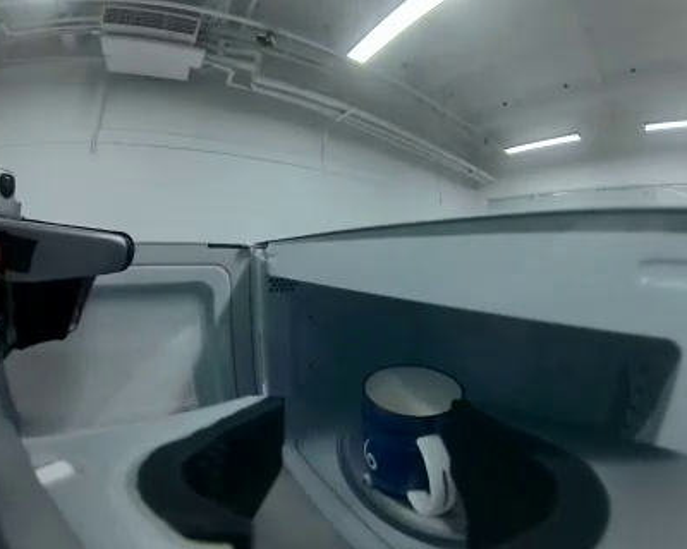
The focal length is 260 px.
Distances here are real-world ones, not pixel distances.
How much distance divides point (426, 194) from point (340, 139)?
1.958 metres

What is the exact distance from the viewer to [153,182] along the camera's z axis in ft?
7.888

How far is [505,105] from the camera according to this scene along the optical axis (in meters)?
3.775

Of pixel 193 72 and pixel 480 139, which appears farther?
pixel 480 139

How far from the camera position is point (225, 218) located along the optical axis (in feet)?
9.354

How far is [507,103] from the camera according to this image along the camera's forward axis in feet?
12.031

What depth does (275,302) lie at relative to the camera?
0.280 metres

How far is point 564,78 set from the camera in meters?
2.559

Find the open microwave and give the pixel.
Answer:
(567, 323)

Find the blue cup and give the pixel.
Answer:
[413,445]

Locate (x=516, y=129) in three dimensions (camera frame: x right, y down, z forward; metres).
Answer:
(3.446, -2.961, 4.192)

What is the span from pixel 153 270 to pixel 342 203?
3.582 metres

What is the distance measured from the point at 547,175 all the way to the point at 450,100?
2.472 meters

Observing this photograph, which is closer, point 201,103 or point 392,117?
point 201,103

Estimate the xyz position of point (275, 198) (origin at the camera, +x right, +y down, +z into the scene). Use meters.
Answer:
(-0.854, -0.953, 3.141)

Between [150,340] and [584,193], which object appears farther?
[584,193]

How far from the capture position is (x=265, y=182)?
3057 millimetres

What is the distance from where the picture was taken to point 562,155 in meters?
3.823

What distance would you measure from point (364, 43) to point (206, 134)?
1.973m
